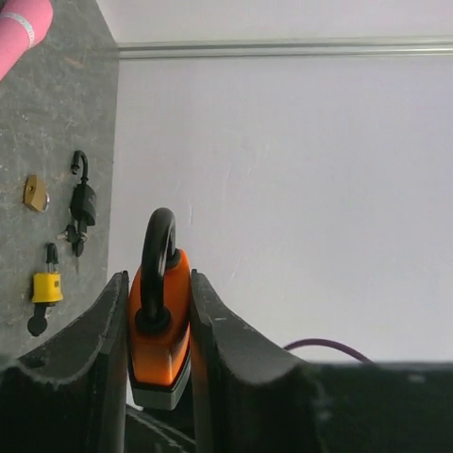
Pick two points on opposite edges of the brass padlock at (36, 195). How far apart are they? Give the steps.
True span ~ 4.1 cm
Endpoints: (36, 176), (36, 210)
Span in the image = 210 - 176 = 34 px
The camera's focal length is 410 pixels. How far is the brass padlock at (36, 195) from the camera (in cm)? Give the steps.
Distance = focal length * true span / span in the image = 410 * 4.1 / 34 = 49.4 cm
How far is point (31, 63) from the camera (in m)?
0.482
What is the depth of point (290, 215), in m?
0.855
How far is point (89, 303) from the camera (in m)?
0.733
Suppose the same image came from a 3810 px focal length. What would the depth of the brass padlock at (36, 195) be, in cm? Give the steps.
Distance = focal length * true span / span in the image = 3810 * 4.1 / 34 = 459.4 cm
